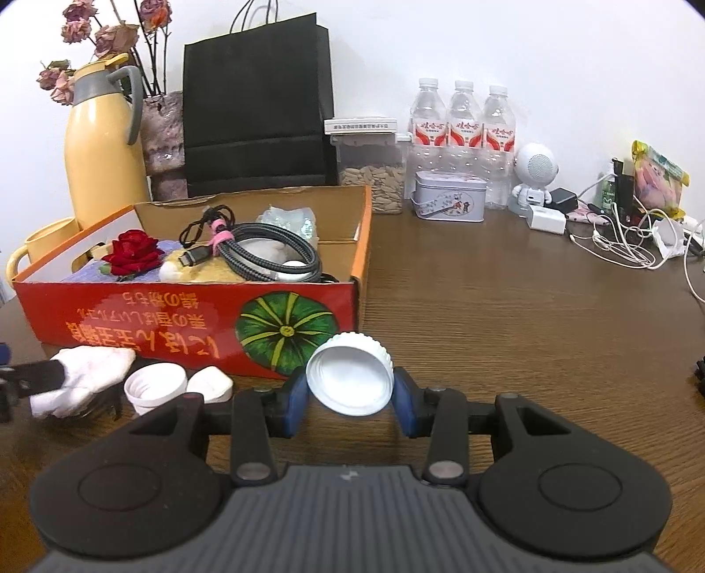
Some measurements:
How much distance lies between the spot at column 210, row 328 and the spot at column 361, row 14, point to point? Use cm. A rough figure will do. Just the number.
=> 59
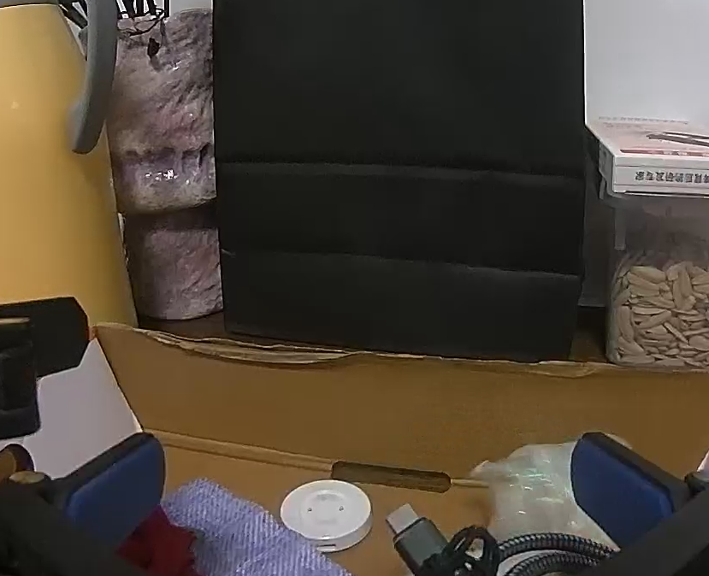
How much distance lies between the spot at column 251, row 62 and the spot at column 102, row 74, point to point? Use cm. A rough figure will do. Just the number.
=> 13
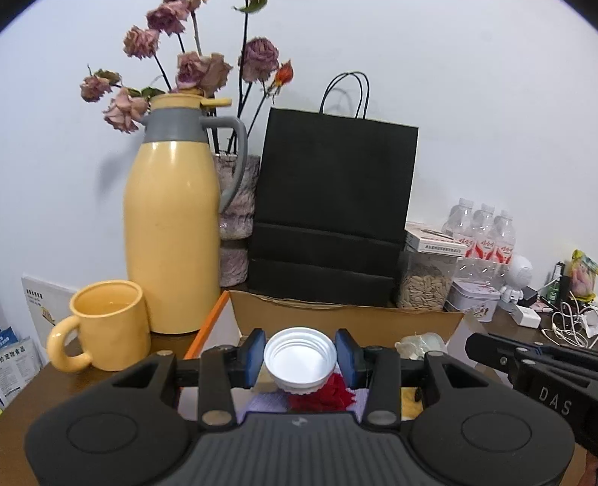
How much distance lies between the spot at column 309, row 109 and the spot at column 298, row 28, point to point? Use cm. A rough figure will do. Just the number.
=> 20
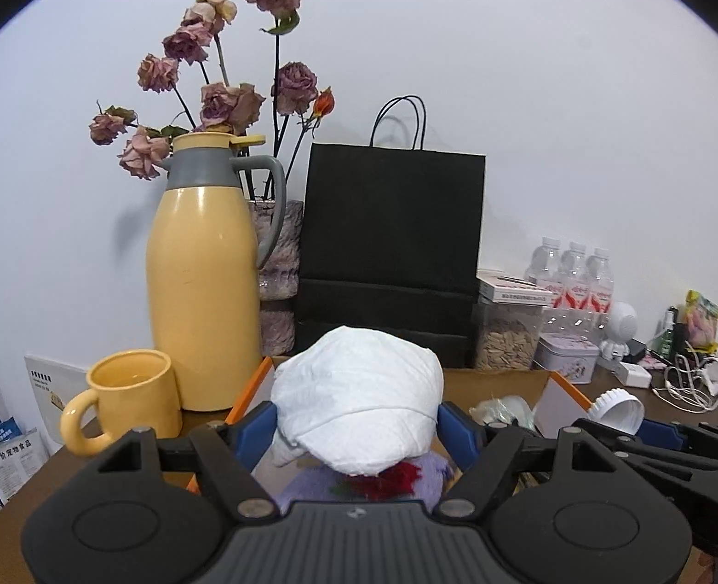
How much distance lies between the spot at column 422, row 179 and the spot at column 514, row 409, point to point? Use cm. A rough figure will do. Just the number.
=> 32
